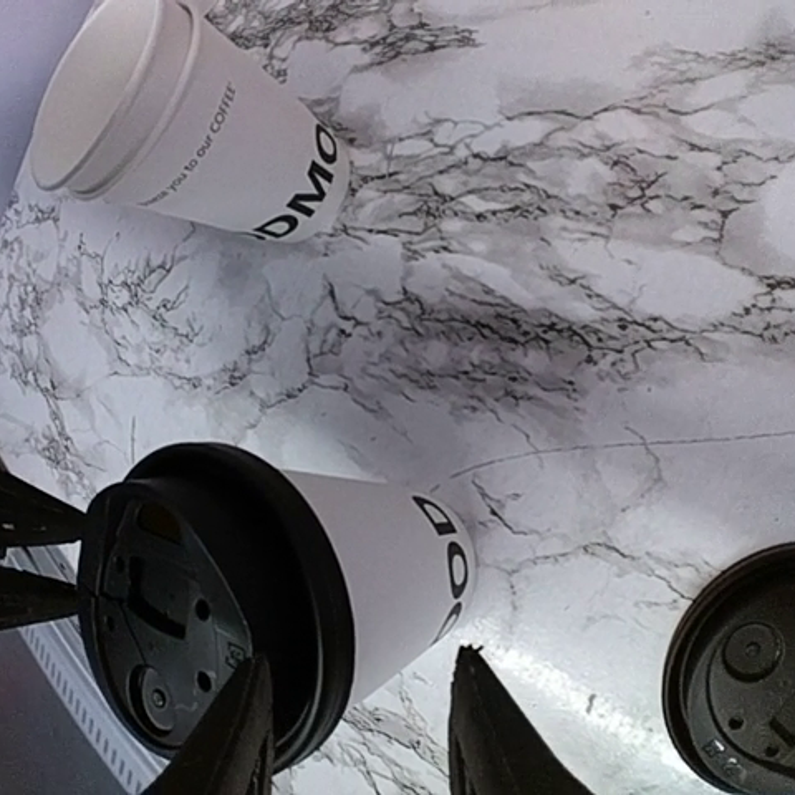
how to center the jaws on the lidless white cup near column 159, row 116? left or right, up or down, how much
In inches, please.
Move 2.5 inches left and 3.8 inches up to align with the lidless white cup near column 159, row 116.
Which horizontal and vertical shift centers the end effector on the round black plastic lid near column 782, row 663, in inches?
Shift it 5.0 inches right and 1.5 inches down.
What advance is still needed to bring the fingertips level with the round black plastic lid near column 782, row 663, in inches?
About 0.5 inches.
